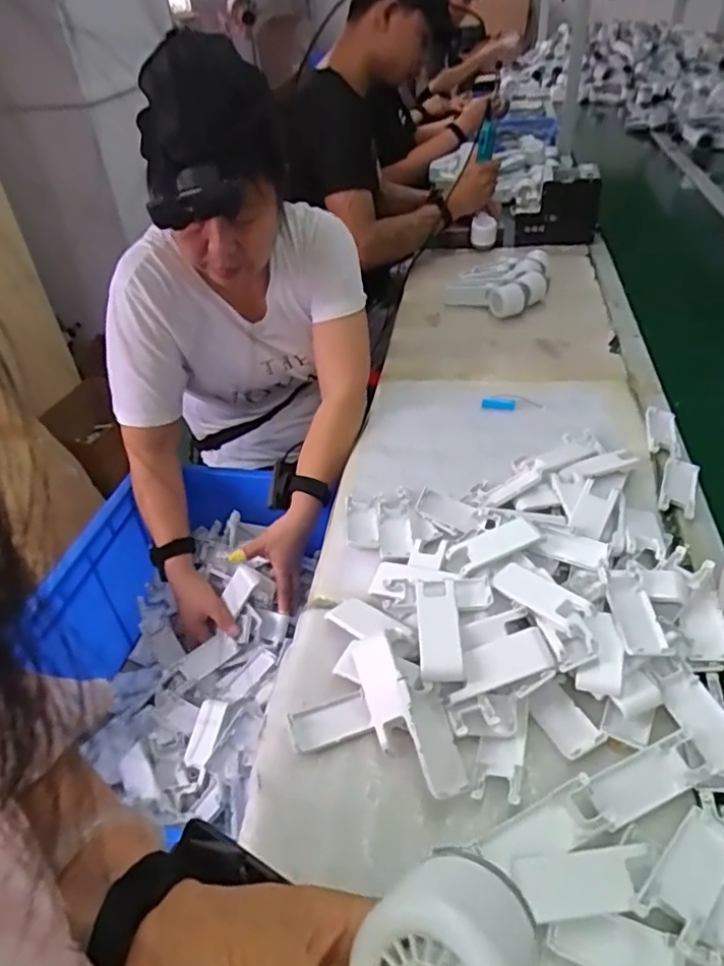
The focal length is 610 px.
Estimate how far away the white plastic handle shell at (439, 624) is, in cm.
56.5
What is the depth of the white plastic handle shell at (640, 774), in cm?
48.6
